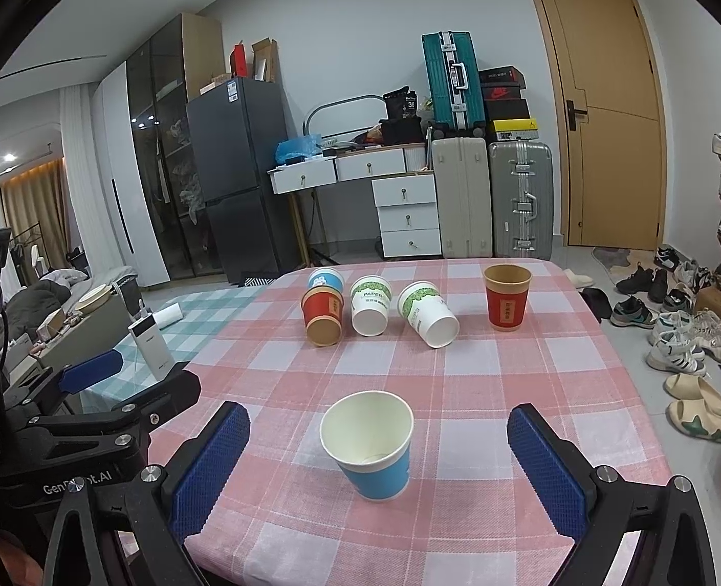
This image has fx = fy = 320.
The spot at (420, 408) — depth? -> 336 millimetres
What's the length of the vector from the spot at (388, 222) to the spot at (177, 197)? -> 1768 millimetres
How far from the camera would you say the spot at (119, 302) is? -> 1043 millimetres
In terms of depth, which comes first from the camera: the spot at (133, 384) or the spot at (562, 197)? -> the spot at (133, 384)
Need to know the nearer one: the spot at (388, 222) or the spot at (177, 197). -> the spot at (388, 222)
Give me the depth of the spot at (165, 344). -> 656 millimetres
distance from the spot at (562, 197) to the spot at (133, 384)? -> 2609 millimetres
